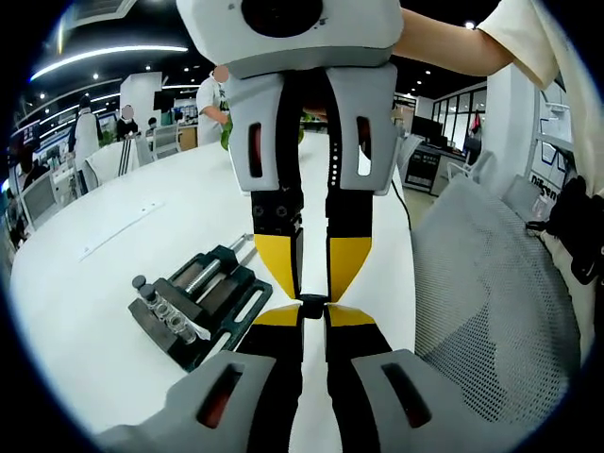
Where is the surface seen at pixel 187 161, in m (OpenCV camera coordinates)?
(-0.556, -0.267, 0.765)

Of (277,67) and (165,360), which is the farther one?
(165,360)

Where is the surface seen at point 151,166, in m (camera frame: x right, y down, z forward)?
(-0.772, -0.263, 0.729)

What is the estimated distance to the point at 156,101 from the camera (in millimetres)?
2086

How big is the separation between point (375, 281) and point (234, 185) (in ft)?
1.48

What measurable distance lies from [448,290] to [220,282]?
289 mm

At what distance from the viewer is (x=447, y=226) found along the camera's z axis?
279 millimetres

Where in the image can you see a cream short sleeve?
(528, 42)

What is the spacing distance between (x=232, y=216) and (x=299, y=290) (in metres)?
0.32

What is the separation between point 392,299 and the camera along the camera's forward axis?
235 mm

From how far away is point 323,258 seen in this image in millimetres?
305

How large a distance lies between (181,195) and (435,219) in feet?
1.99

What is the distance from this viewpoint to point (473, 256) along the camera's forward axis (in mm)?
196

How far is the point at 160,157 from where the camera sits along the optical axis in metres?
2.01

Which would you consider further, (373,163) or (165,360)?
(165,360)

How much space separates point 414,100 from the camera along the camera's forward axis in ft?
15.46

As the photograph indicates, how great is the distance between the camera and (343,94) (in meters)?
0.08

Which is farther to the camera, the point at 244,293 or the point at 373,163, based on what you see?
the point at 244,293
